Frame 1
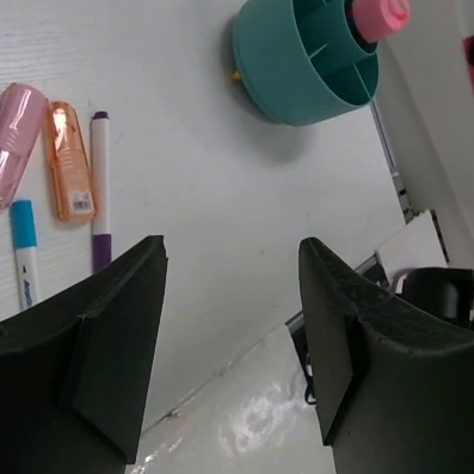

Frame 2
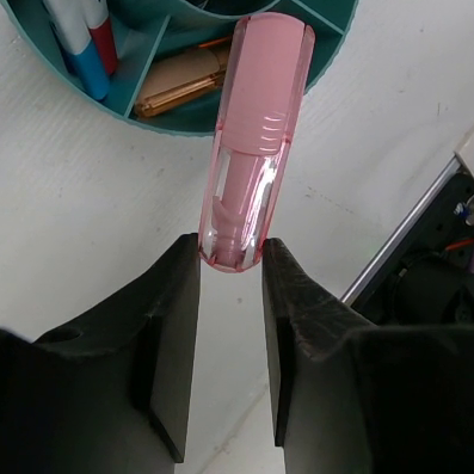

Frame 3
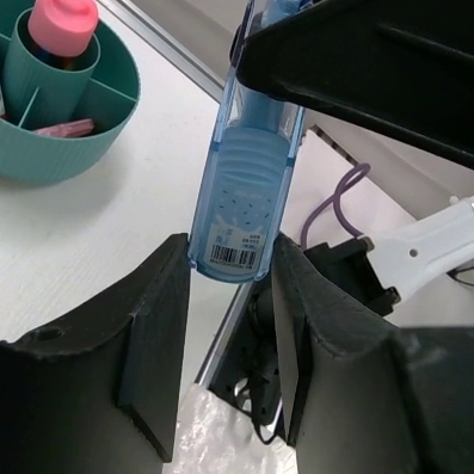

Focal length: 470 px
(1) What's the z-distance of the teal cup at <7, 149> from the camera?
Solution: 34.3 cm
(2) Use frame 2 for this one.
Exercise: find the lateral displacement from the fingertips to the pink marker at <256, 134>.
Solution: right by 0.8 cm
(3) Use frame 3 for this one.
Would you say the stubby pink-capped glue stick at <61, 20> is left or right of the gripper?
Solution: left
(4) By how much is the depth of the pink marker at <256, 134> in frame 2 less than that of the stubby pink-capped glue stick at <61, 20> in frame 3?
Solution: 17.9 cm
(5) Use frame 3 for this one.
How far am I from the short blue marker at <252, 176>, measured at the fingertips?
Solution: 2.7 cm
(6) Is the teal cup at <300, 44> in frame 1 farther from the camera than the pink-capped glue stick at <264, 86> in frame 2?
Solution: yes
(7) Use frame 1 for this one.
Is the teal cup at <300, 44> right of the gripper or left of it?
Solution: right
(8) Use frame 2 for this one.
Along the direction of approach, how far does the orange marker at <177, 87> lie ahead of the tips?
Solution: 9.9 cm
